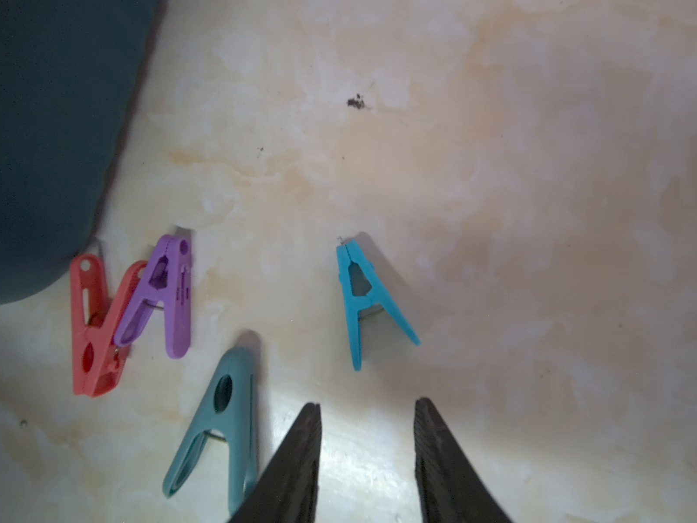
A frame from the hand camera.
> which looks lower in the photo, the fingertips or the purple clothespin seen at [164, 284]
The fingertips
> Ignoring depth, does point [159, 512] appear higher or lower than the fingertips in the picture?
Lower
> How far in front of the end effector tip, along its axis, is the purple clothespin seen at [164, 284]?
Approx. 5.0 centimetres
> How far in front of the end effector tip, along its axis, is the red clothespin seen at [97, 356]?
Approx. 3.0 centimetres
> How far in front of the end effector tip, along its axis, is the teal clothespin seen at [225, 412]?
Approx. 1.6 centimetres
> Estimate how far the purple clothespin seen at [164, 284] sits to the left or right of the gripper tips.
Left: 9.4 centimetres
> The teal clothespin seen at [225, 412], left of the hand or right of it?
Left
